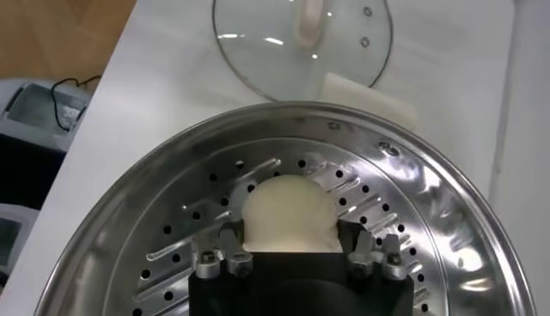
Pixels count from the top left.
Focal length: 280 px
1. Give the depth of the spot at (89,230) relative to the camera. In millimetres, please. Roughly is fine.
156 millimetres
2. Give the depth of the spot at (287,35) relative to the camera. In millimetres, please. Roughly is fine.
422 millimetres
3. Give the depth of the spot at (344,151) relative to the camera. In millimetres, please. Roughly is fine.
242 millimetres
